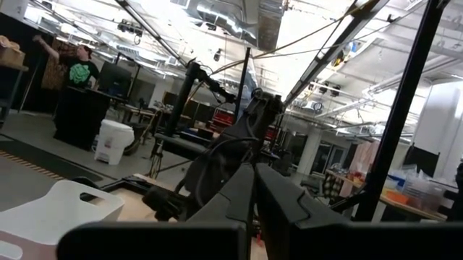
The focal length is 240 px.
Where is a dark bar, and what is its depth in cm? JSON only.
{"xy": [391, 139], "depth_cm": 67.4}
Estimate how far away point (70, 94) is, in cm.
397.0
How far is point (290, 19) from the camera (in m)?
3.325
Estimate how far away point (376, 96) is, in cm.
432.9
